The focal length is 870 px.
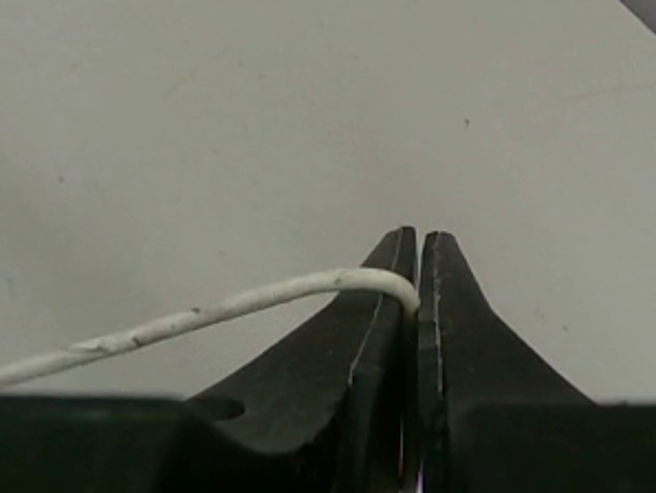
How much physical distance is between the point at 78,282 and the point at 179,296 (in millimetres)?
58

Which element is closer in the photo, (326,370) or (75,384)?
(326,370)

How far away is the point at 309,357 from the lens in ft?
0.30

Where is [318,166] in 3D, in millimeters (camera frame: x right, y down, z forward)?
(-5, -52, 558)

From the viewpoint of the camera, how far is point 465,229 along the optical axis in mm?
542

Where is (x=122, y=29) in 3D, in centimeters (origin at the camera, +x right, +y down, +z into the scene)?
(-13.9, -14.8, 59.9)

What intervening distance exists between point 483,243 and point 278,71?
18.2cm

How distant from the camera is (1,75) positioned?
22.95 inches

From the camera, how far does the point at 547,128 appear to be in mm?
571

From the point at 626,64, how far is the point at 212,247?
12.47 inches

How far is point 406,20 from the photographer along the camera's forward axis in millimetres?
606

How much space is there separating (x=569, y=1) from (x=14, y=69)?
1.277 feet

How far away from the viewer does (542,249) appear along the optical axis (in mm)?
536

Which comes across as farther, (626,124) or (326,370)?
(626,124)

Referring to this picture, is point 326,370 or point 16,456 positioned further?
point 326,370

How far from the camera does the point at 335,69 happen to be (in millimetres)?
588

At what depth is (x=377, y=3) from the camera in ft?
2.01

